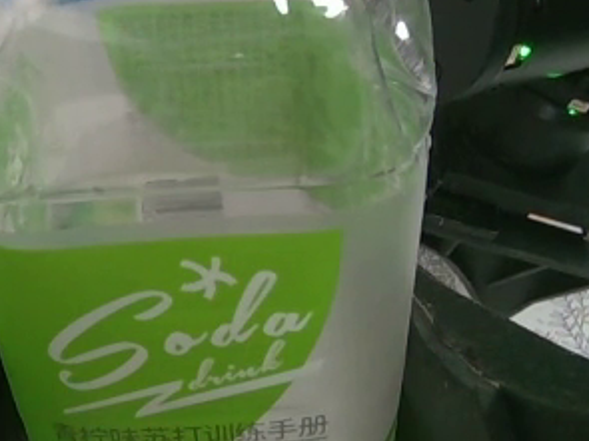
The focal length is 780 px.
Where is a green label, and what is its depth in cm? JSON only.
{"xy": [168, 342], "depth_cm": 8.2}
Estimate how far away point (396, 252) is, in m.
0.08
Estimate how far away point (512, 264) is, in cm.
33.5
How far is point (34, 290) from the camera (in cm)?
8.0
